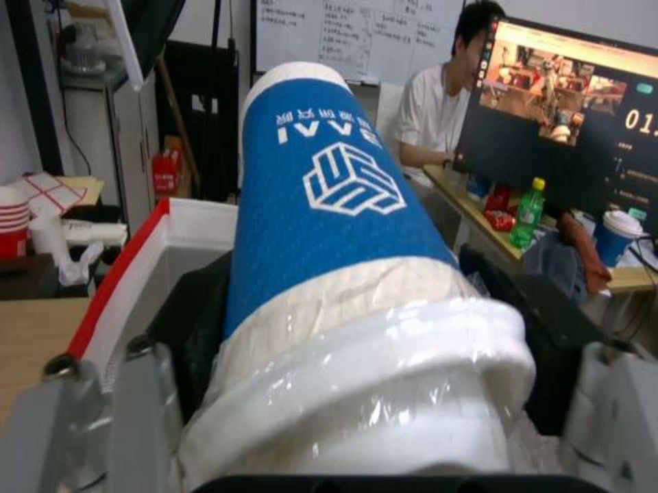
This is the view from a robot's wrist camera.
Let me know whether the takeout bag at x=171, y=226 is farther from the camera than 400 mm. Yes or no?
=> no
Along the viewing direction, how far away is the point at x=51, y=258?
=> 880 mm
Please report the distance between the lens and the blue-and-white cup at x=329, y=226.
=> 84 mm
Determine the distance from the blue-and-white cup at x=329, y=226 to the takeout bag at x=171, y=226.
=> 216 mm
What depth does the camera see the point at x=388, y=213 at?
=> 89 mm
